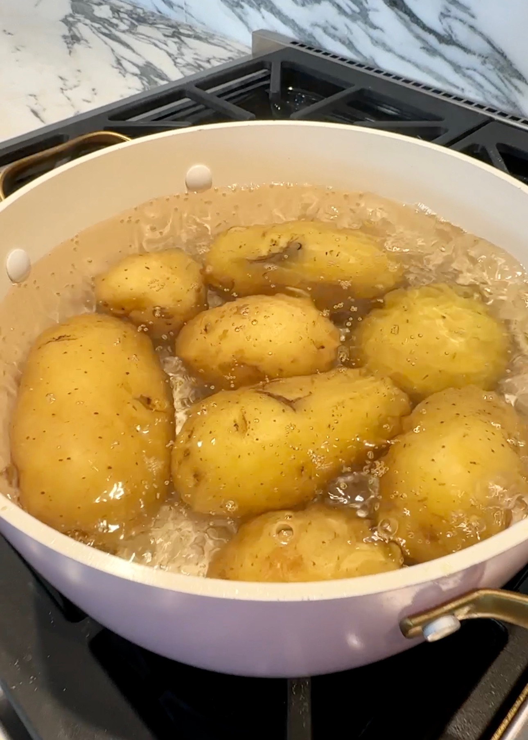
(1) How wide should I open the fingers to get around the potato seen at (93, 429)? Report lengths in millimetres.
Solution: 71
